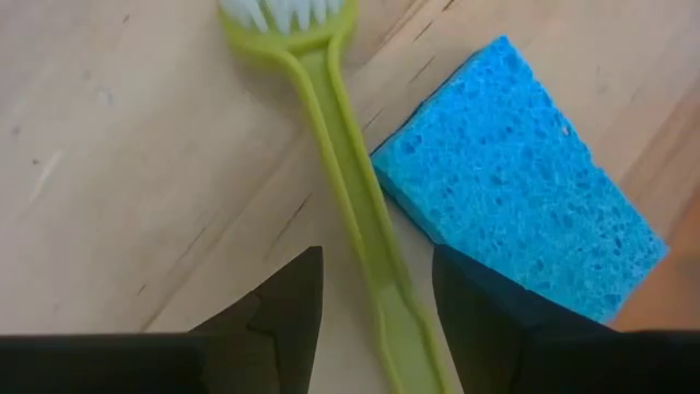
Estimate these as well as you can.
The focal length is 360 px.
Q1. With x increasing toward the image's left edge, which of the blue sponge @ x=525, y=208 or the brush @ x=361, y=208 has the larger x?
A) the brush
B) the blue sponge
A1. A) the brush

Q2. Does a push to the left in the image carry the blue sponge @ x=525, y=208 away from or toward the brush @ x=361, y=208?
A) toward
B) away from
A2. A) toward

